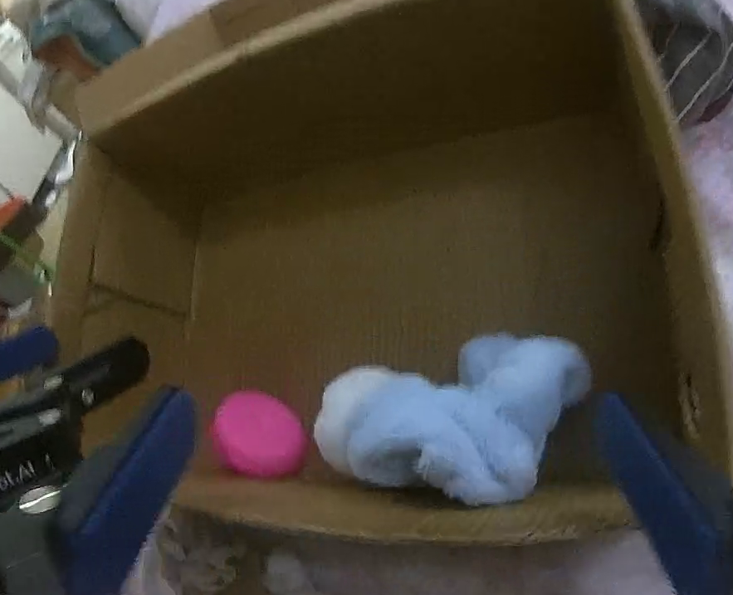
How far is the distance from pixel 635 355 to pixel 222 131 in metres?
0.230

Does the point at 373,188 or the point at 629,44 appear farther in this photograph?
the point at 373,188

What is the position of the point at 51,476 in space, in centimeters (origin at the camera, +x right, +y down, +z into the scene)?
(-8.7, 5.1, 11.5)

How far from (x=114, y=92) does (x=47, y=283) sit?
1556mm

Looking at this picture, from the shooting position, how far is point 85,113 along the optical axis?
0.259 metres

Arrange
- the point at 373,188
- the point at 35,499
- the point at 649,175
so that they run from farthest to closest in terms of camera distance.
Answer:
1. the point at 373,188
2. the point at 649,175
3. the point at 35,499

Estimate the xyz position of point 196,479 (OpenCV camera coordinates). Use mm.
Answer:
(-85, 92, 235)

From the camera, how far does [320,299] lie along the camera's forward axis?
0.907ft

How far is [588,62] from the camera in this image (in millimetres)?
192

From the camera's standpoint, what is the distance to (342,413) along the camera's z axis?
0.631 ft

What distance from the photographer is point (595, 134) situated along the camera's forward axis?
225 mm

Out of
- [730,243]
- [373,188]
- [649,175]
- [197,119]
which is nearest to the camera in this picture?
[649,175]

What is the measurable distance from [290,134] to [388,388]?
154mm

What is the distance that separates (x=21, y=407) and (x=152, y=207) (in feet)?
0.670

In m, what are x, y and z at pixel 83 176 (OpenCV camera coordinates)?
(-0.163, -0.065, 0.254)

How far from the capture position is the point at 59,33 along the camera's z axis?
1.437 ft

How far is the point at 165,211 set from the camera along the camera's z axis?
0.312 metres

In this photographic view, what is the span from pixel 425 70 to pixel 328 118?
6.0cm

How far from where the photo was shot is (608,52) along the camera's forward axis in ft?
0.601

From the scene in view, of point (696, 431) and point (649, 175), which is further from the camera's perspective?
point (649, 175)

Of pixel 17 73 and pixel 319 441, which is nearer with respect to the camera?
pixel 319 441

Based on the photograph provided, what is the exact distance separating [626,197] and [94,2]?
0.577 m

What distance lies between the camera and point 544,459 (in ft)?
0.640
